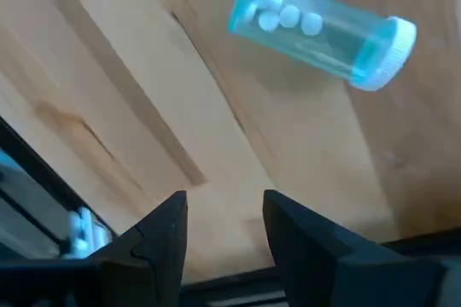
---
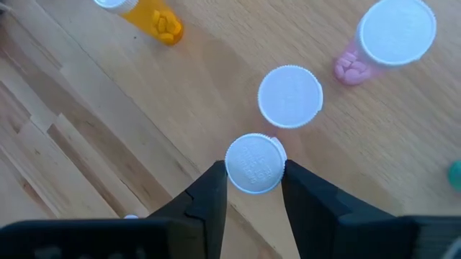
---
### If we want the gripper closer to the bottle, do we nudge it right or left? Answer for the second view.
left

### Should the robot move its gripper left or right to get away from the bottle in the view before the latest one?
left

